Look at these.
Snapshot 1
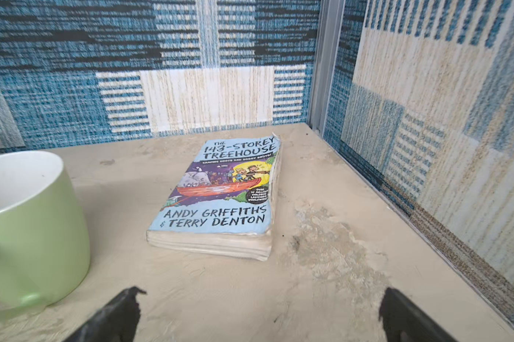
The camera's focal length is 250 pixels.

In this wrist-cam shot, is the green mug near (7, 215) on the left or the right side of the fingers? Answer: Left.
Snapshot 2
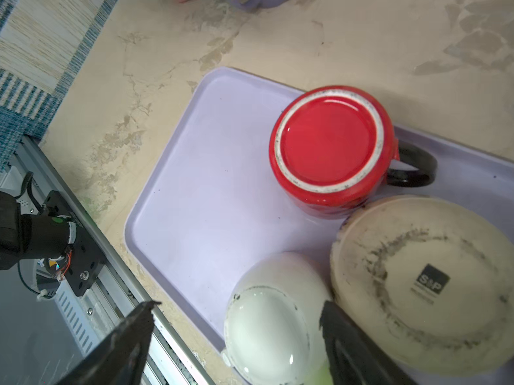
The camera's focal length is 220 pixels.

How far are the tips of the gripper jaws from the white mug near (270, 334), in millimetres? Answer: 43mm.
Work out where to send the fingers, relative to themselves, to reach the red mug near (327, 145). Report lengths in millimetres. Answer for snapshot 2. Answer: 63mm to the right, 47mm up, 85mm forward.
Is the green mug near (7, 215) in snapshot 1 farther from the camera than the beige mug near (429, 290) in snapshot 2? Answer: Yes.
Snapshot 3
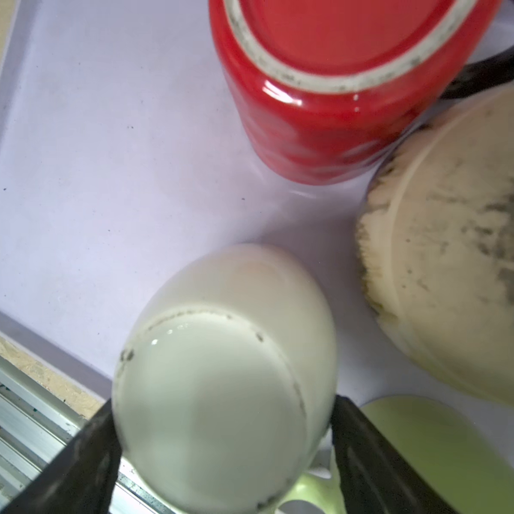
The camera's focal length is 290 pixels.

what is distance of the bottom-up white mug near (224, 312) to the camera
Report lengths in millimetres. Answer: 72mm.
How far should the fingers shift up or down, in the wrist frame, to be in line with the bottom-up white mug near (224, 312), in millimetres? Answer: 43mm up.
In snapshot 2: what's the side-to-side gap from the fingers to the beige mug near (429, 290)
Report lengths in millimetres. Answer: 99mm to the right.
